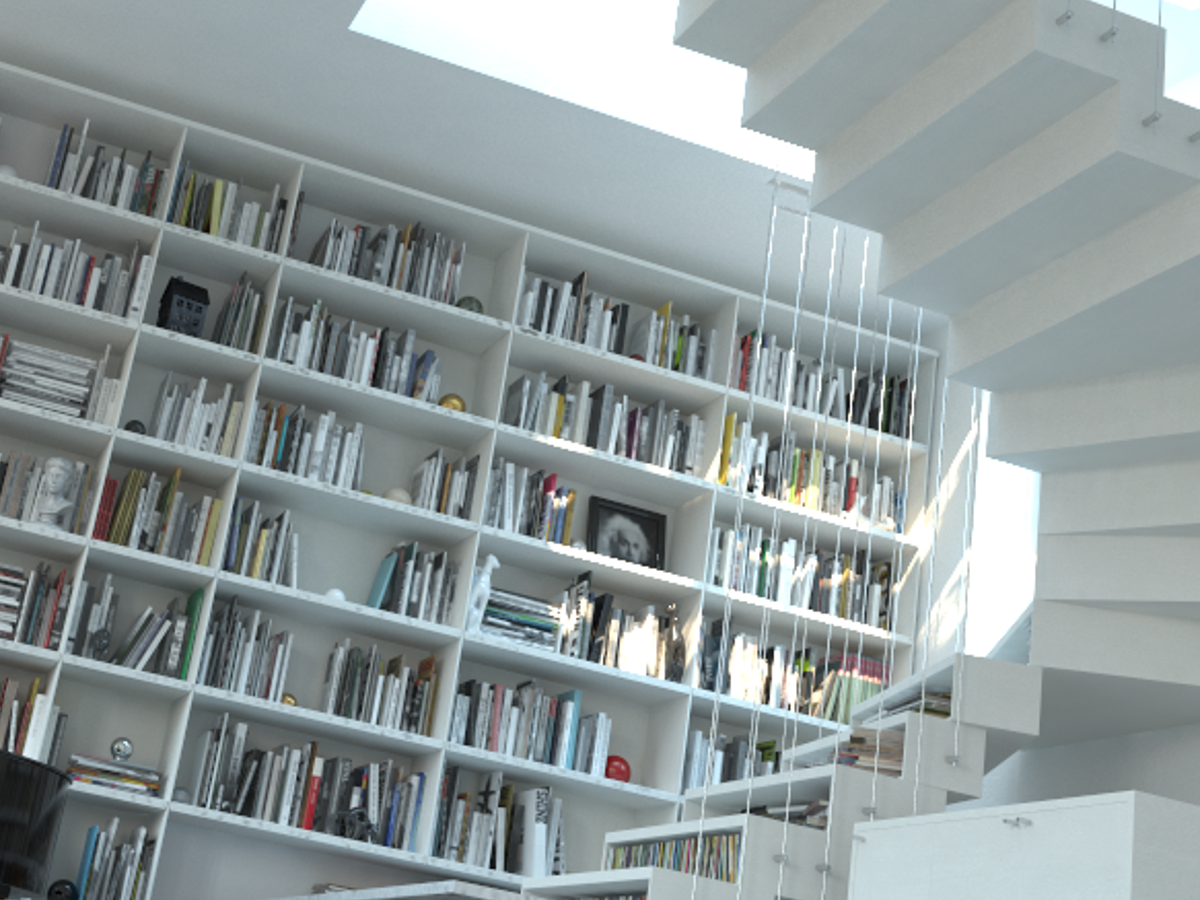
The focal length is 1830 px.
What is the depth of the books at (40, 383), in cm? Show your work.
Edge pixels: (1, 383), (90, 388)
Real size: about 29.4 cm
Apparent size = sqrt((90 - 1)^2 + (388 - 383)^2) = 89 px
Depth = focal length * real size / apparent size = 1830 * 29.4 / 89 = 604.5 cm
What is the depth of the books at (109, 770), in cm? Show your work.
Edge pixels: (68, 765), (161, 779)
Real size: about 29.2 cm
Apparent size = sqrt((161 - 68)^2 + (779 - 765)^2) = 94 px
Depth = focal length * real size / apparent size = 1830 * 29.2 / 94 = 568.5 cm
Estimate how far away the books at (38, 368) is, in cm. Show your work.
Edge pixels: (2, 364), (95, 369)
Real size: about 30.6 cm
Apparent size = sqrt((95 - 2)^2 + (369 - 364)^2) = 93 px
Depth = focal length * real size / apparent size = 1830 * 30.6 / 93 = 602.1 cm
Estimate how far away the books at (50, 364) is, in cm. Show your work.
Edge pixels: (9, 353), (94, 370)
Real size: about 28.5 cm
Apparent size = sqrt((94 - 9)^2 + (370 - 353)^2) = 87 px
Depth = focal length * real size / apparent size = 1830 * 28.5 / 87 = 599.5 cm
